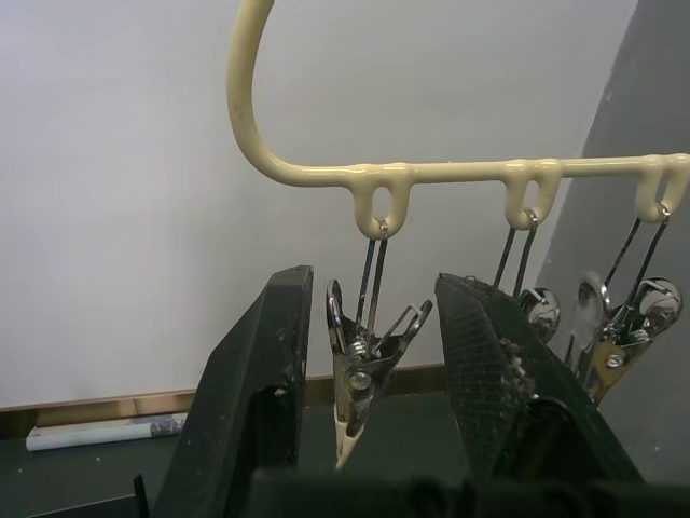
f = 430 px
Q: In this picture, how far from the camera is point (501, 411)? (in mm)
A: 68
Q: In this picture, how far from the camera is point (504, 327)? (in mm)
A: 74
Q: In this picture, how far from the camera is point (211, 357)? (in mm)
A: 71
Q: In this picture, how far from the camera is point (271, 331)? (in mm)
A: 72
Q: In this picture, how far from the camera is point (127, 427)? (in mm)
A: 953
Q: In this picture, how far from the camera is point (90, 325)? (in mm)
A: 858
